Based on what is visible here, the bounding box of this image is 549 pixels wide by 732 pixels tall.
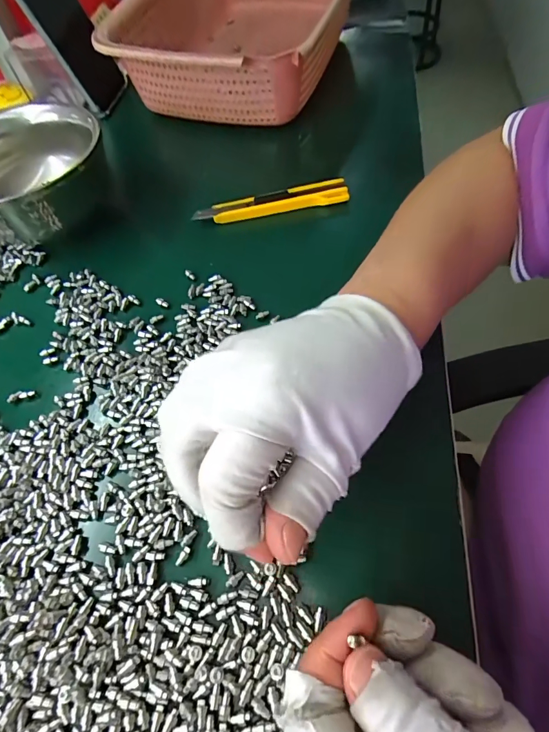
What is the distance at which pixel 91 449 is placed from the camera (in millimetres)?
238

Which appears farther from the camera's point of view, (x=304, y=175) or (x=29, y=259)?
(x=304, y=175)

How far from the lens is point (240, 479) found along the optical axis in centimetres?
13.4

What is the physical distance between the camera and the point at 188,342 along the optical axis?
273mm

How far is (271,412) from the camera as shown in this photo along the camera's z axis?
13.8 centimetres

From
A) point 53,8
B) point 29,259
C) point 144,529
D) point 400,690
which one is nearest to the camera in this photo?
point 400,690

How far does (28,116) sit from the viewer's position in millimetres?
327

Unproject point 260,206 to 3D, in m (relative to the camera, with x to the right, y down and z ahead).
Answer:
(-0.011, -0.131, 0.333)

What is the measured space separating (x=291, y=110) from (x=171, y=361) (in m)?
0.28

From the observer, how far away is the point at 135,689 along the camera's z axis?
6.74 inches

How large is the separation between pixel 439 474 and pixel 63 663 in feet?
0.67

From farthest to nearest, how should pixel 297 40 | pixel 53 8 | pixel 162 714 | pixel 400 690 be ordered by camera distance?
1. pixel 297 40
2. pixel 53 8
3. pixel 162 714
4. pixel 400 690

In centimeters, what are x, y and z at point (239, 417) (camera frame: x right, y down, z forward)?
(-1.2, 1.8, 13.7)

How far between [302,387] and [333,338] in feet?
0.10

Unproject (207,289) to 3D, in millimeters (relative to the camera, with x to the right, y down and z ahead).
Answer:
(-49, -56, 297)

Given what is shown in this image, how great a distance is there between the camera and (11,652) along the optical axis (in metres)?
0.18

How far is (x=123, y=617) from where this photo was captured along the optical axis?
18.8 centimetres

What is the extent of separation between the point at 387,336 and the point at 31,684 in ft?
0.72

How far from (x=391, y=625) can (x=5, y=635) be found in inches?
6.98

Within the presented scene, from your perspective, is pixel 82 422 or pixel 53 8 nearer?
pixel 82 422

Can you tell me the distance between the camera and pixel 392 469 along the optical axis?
8.72 inches

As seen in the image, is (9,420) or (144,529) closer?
(144,529)
